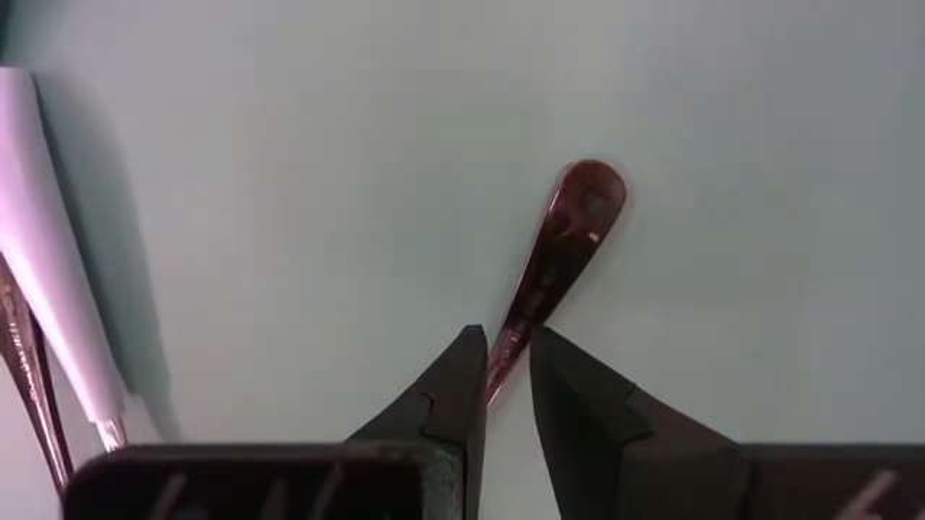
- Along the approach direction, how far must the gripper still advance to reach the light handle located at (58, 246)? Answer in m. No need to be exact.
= 0.01
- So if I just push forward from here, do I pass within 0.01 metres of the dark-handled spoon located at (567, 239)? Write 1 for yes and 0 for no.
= 0
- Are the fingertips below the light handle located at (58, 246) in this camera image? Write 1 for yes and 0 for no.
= 1
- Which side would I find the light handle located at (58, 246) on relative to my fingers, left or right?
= left
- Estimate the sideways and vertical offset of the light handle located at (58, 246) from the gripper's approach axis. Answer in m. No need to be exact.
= 0.11 left, then 0.02 up
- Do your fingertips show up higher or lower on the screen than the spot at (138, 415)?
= higher
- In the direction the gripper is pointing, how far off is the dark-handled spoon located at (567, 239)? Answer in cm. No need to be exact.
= 1
